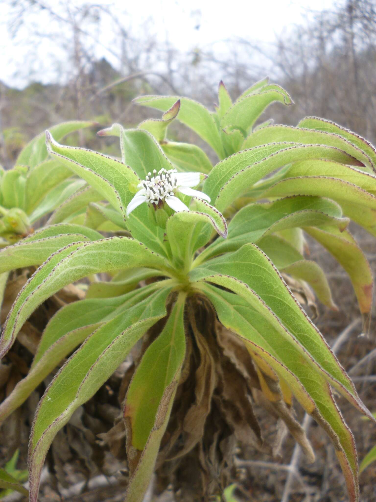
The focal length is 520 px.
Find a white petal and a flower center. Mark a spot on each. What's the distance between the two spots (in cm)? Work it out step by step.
White petal: pixel (193, 193), depth ~ 20.8 cm
Flower center: pixel (159, 185), depth ~ 21.7 cm
Gap in the image plane ~ 1.5 cm
Depth gap = 21.7 - 20.8 = 0.9 cm
Straight-line distance = sqrt(gap in the image plane**2 + depth gap**2) = sqrt(1.5**2 + 0.9**2) = 1.7 cm
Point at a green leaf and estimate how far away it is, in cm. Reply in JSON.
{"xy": [281, 307], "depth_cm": 19.3}
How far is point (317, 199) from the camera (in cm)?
24.9
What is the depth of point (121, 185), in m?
0.229
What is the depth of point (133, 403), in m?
0.230
